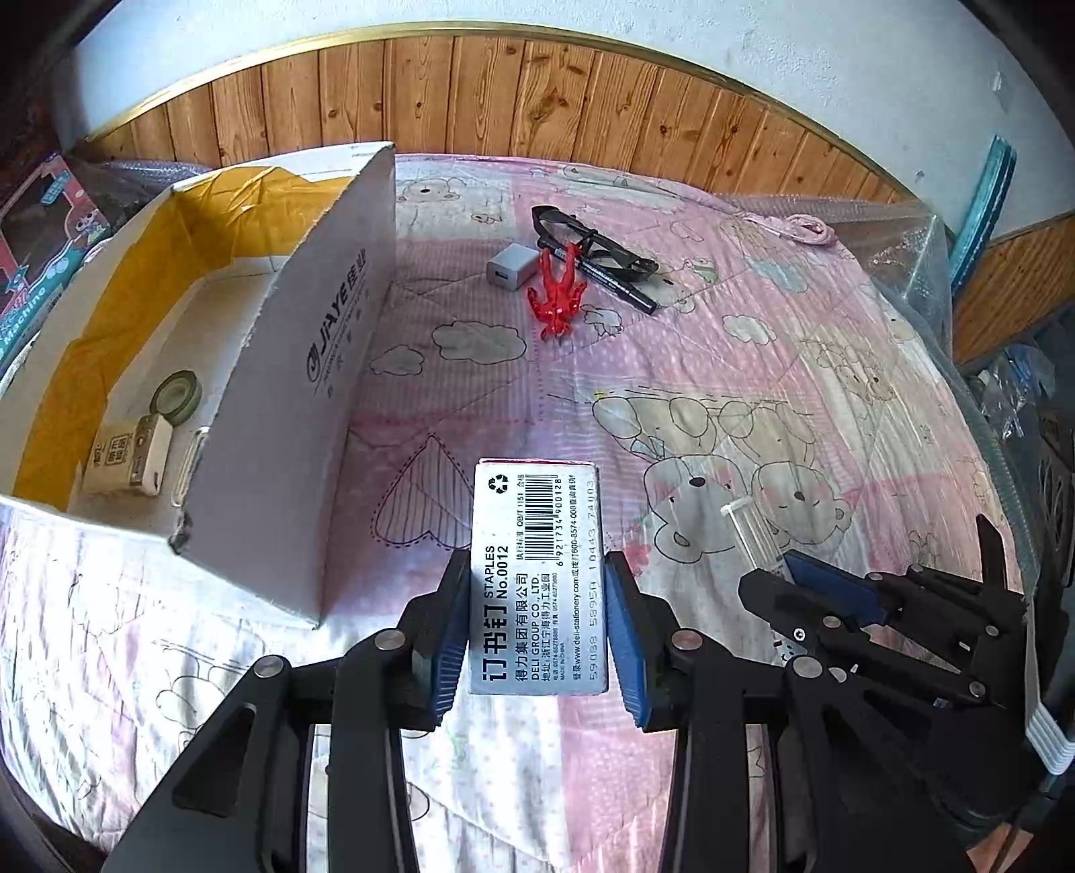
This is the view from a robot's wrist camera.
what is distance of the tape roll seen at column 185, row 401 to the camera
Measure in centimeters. About 21.5 cm.
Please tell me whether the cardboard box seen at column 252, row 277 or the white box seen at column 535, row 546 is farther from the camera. The cardboard box.
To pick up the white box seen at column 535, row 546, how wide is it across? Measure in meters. About 0.037 m.
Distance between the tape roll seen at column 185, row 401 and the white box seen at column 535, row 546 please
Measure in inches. About 11.0 in.
